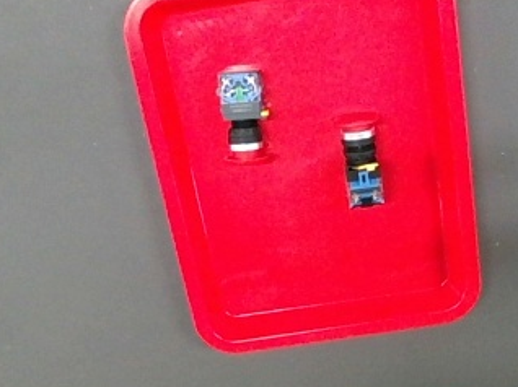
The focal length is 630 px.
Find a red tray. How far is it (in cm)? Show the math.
Location: (349, 34)
Edge pixels: (158, 176), (467, 124)
Apparent size = √((467 − 158)² + (176 − 124)²) = 313 px
Real size ≈ 27.2 cm
Distance = focal length × real size / apparent size = 630 × 27.2 / 313 = 54.7 cm
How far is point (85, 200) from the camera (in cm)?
58.0
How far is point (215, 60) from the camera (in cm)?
54.1
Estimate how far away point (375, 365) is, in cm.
62.7
